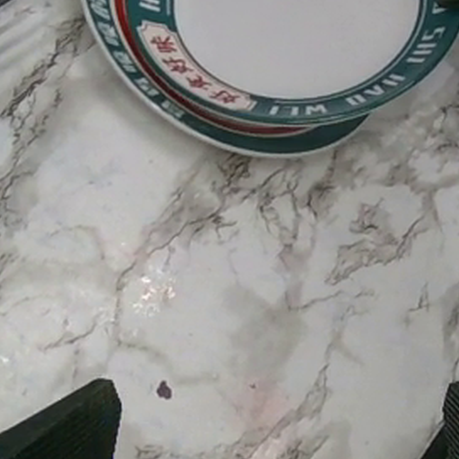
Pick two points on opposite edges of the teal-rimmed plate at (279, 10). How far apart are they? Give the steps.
Real size ≈ 18.7 cm
Edge pixels: (127, 12), (454, 12)
Apparent size = 454 − 127 = 327 px
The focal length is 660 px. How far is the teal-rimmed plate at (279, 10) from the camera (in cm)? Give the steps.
Distance = focal length × real size ÷ apparent size = 660 × 18.7 ÷ 327 = 37.7 cm
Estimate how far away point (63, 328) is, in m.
0.332
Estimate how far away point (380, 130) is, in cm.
45.3
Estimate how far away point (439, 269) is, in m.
0.444
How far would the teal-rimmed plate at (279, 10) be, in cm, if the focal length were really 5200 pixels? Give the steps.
Distance = focal length × real size ÷ apparent size = 5200 × 18.7 ÷ 327 = 297.4 cm
